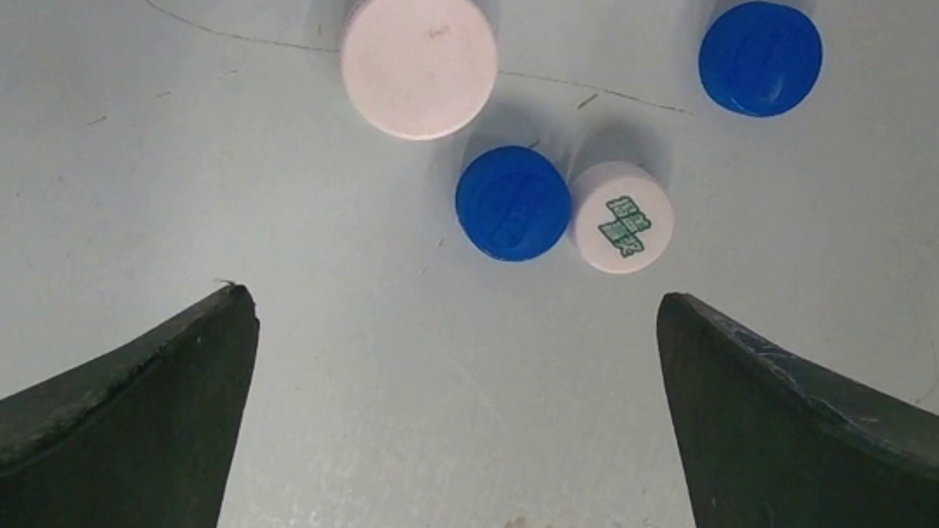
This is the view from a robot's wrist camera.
Q: Compared to the blue cap at pixel (x=761, y=59), does the white cap at pixel (x=418, y=47) lie to the left or the right in this wrist-camera image?
[1] left [2] right
A: 1
Q: Does 10 cm of forward motion overshoot the white cap at pixel (x=418, y=47), in terms of where the gripper's fingertips end up?
[1] Yes [2] No
A: 1
